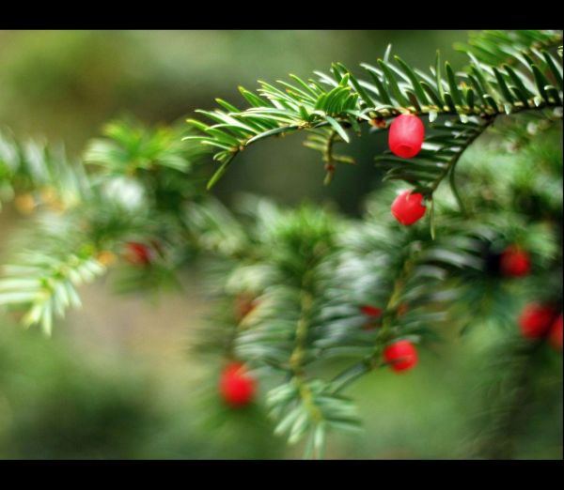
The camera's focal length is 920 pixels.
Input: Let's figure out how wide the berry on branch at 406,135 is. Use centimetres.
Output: 0.8 centimetres
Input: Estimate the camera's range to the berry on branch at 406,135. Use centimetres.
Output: About 22.1 centimetres.
